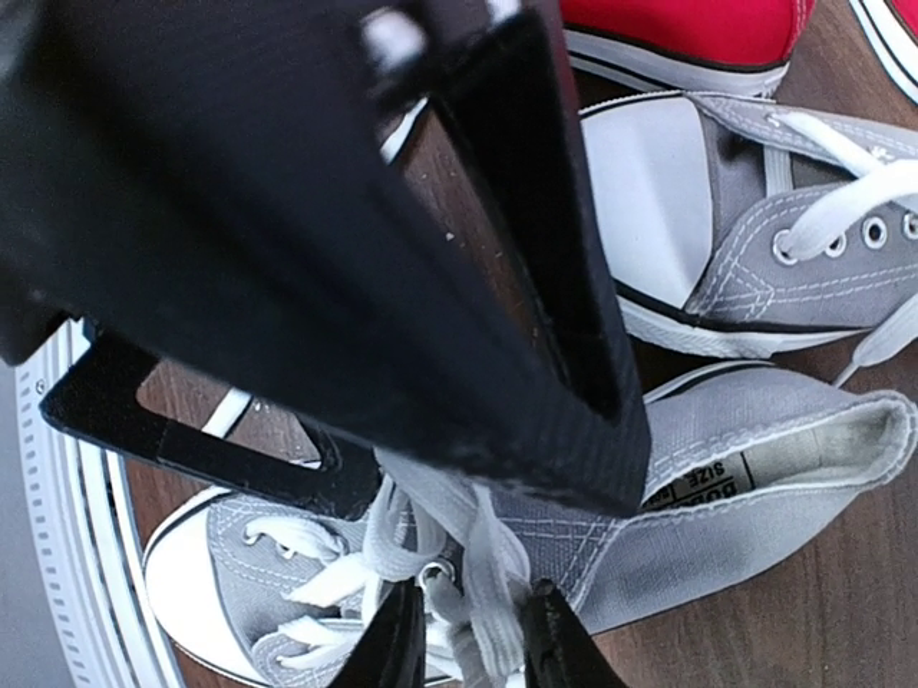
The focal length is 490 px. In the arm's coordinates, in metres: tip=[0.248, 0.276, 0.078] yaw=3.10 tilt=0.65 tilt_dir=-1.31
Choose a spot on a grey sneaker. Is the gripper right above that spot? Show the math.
Grey sneaker: pixel (266, 591)
Spot straight below the gripper: (474, 600)
Error right in the picture ≈ -0.070 m
Error up in the picture ≈ -0.012 m
Picture right, in the arm's axes = (cos(yaw), sin(yaw)) = (cos(3.10), sin(3.10)) = (-0.999, 0.042)
Picture up, in the arm's axes = (-sin(yaw), cos(yaw)) = (-0.042, -0.999)
Move = error right × picture right + error up × picture up = -0.070 × (-0.999, 0.042) + (-0.012) × (-0.042, -0.999) = (0.070, 0.009) m
New position = tip + move = (0.248, 0.276) + (0.070, 0.009) = (0.318, 0.285) m
Length of the move = √(0.070² + 0.009²) = 0.071 m
Lined up (within 0.02 m)? 0.071 ≥ 0.02, so no
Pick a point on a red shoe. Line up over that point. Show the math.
Red shoe: pixel (727, 46)
Spot straight below the gripper: (474, 600)
Error right in the picture ≈ 0.088 m
Error up in the picture ≈ 0.158 m
Picture right, in the arm's axes = (cos(yaw), sin(yaw)) = (cos(3.10), sin(3.10)) = (-0.999, 0.042)
Picture up, in the arm's axes = (-sin(yaw), cos(yaw)) = (-0.042, -0.999)
Move = error right × picture right + error up × picture up = 0.088 × (-0.999, 0.042) + 0.158 × (-0.042, -0.999) = (-0.095, -0.154) m
New position = tip + move = (0.248, 0.276) + (-0.095, -0.154) = (0.153, 0.122) m
Length of the move = √((-0.095)² + (-0.154)²) = 0.181 m
Lined up already (within 0.02 m)? 0.181 ≥ 0.02, so no
